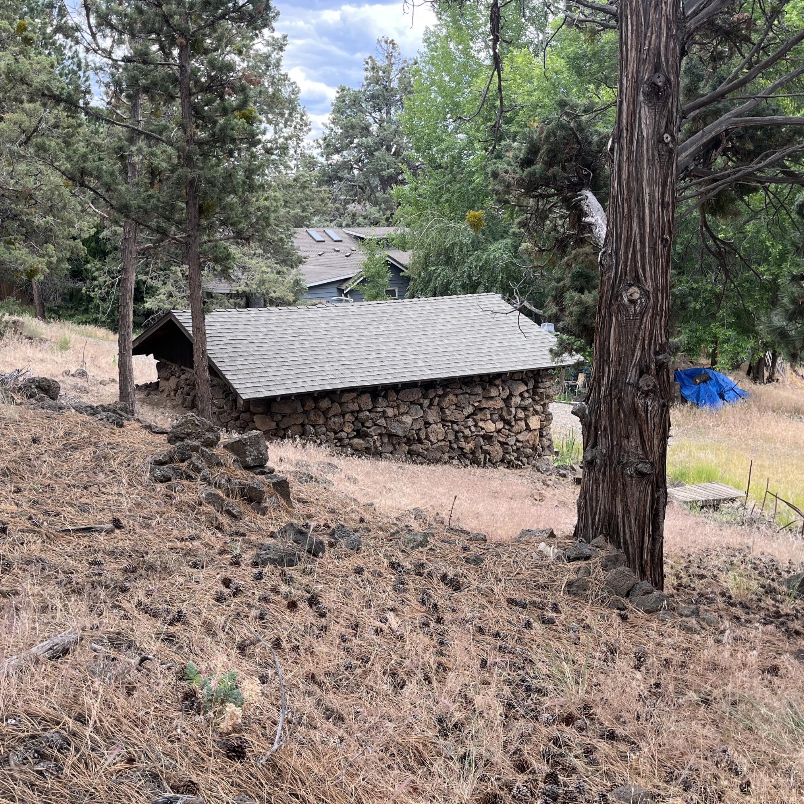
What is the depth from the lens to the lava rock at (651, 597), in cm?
630.0
